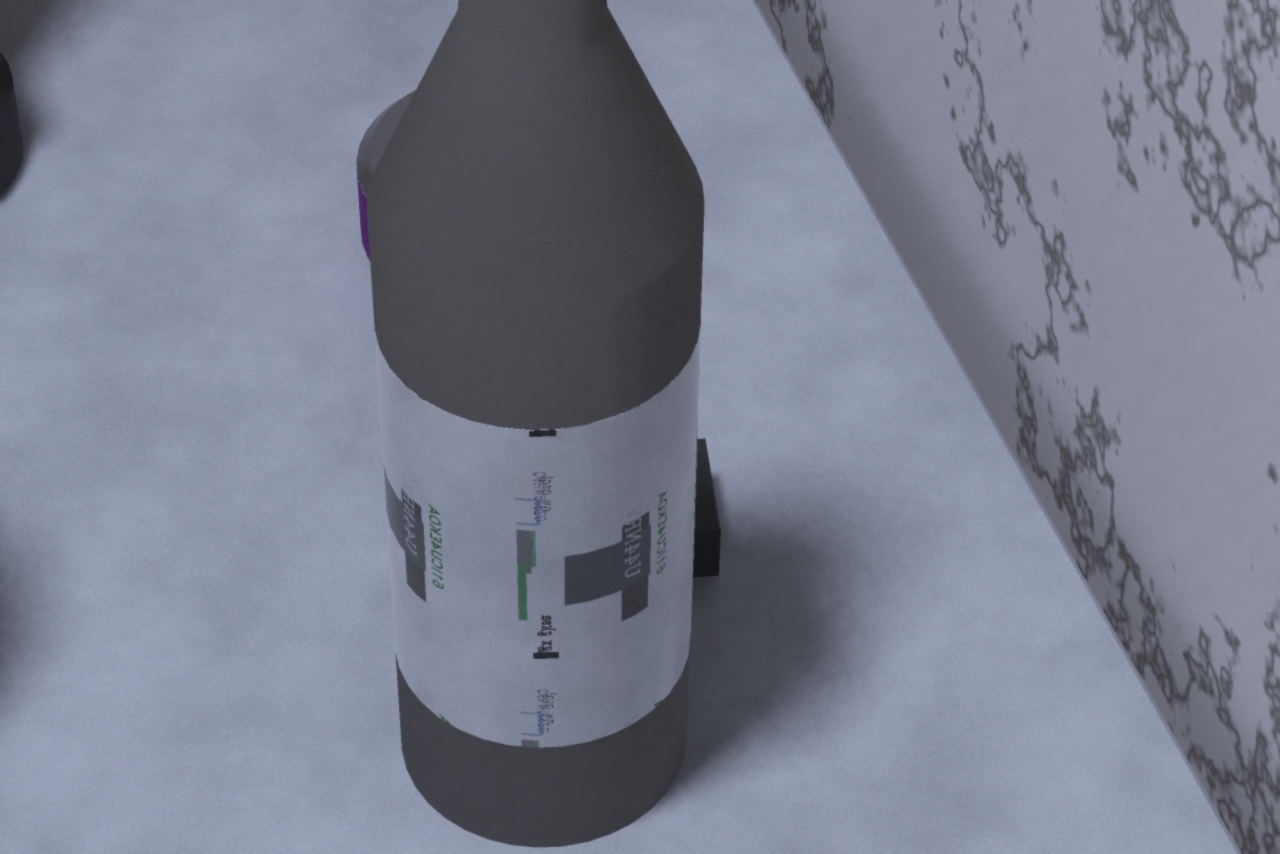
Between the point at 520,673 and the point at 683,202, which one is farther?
the point at 520,673

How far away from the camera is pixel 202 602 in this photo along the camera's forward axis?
0.868 metres

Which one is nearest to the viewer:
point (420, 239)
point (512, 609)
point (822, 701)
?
point (420, 239)

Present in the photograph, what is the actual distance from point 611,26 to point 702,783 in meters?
0.237

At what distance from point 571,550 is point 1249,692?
7.98 inches

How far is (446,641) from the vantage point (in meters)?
0.763

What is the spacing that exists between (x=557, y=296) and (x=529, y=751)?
15.1 cm

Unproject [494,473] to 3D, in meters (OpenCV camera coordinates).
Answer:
(-0.033, 0.011, 0.714)

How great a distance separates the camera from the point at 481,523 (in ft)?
2.385

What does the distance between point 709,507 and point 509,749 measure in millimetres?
117

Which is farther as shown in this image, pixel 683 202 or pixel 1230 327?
pixel 1230 327

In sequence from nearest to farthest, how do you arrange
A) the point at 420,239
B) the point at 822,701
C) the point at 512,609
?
the point at 420,239 → the point at 512,609 → the point at 822,701

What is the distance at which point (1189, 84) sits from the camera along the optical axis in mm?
782

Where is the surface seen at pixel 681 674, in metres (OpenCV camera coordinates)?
(0.011, 0.063, 0.798)

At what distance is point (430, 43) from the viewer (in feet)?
3.448

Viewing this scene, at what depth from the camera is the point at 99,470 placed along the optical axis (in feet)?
2.967

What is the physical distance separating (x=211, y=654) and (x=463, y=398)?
0.605 feet

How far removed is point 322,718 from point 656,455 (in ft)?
0.525

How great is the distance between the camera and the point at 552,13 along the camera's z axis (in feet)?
2.137

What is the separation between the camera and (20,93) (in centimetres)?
102.9

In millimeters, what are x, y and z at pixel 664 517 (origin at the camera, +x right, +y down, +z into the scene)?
(6, 21, 744)

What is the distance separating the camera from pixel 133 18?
1.059 metres

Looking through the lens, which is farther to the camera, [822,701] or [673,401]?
[822,701]
